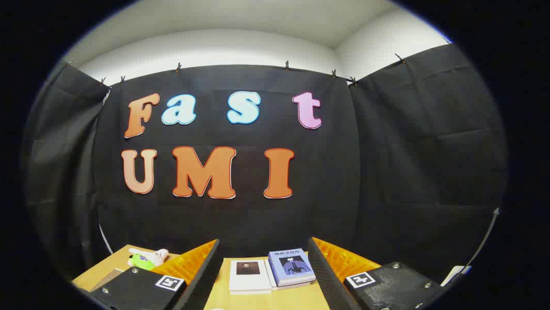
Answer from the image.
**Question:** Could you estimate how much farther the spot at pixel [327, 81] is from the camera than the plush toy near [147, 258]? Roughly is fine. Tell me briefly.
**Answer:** 699 millimetres, approximately.

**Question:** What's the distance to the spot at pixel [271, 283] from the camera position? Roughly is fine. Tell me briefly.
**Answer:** 448 millimetres, roughly.

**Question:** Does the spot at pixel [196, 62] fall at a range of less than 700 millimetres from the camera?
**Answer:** No

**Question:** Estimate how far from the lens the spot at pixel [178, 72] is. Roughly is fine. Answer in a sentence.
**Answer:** The camera is 910 millimetres from the spot at pixel [178, 72].

